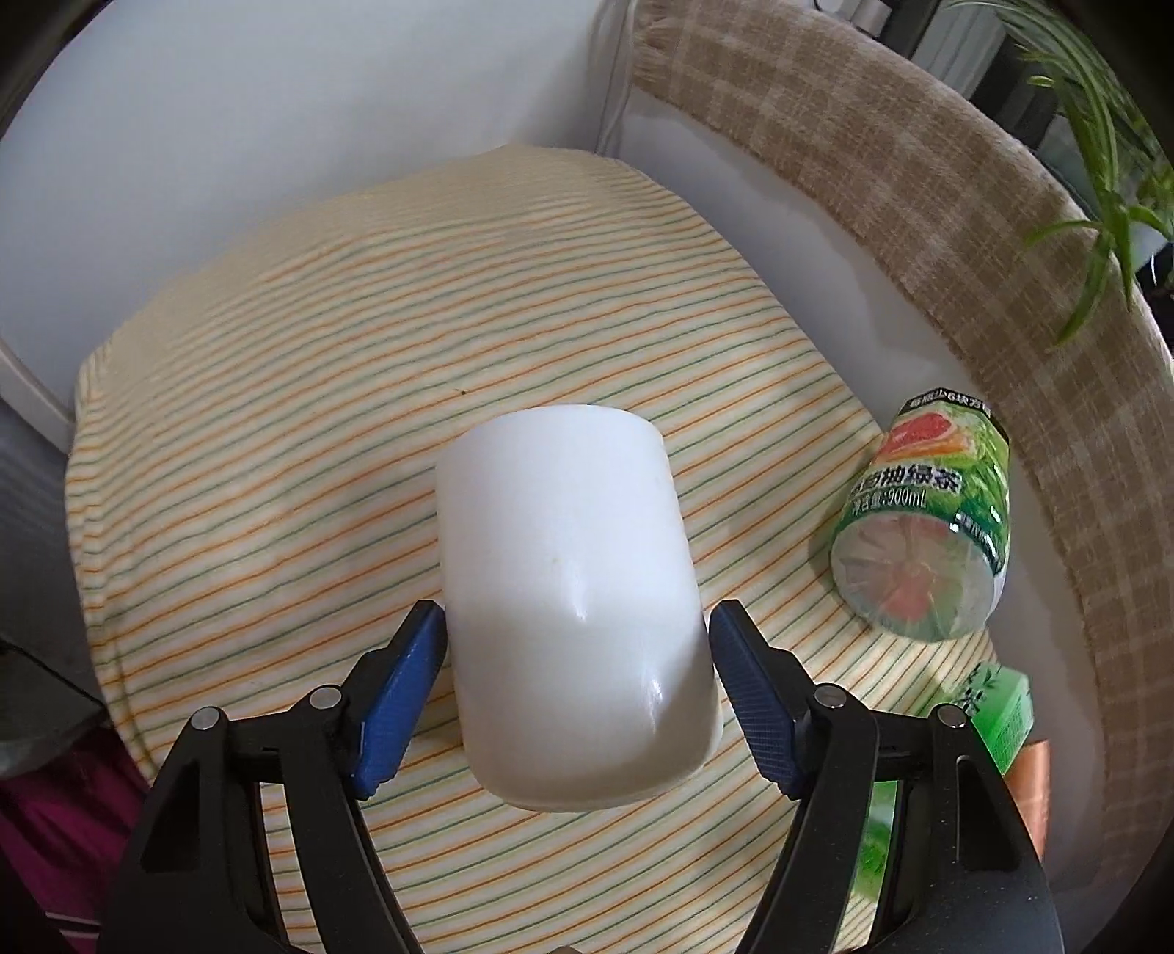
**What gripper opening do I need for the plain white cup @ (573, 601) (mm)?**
64 mm.

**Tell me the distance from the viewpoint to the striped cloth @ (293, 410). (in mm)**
179 mm.

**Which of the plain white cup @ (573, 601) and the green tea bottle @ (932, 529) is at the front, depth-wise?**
The plain white cup.

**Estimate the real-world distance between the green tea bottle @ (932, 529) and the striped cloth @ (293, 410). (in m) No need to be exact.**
0.27 m.

